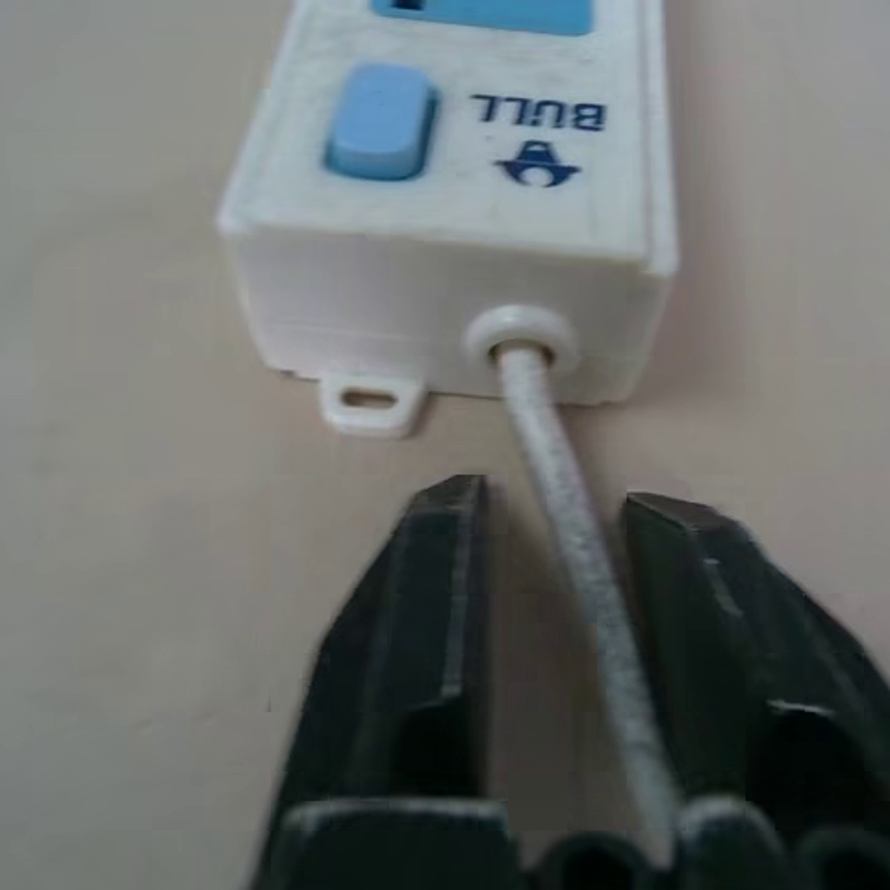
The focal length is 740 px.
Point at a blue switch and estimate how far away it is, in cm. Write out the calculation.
Pixel: (382, 125)
Opposite edges: (336, 113), (429, 130)
Apparent span = √((429 − 336)² + (130 − 113)²) = 95 px
Actual span ≈ 1.3 cm
Distance = focal length × actual span ÷ apparent span = 740 × 1.3 ÷ 95 = 10.1 cm
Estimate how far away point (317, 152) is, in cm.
9.8
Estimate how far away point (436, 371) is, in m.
0.119
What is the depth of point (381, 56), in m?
0.109
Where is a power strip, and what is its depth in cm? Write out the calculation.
Pixel: (447, 193)
Opposite edges: (219, 217), (673, 217)
Apparent span = 673 − 219 = 454 px
Actual span ≈ 6.4 cm
Distance = focal length × actual span ÷ apparent span = 740 × 6.4 ÷ 454 = 10.4 cm
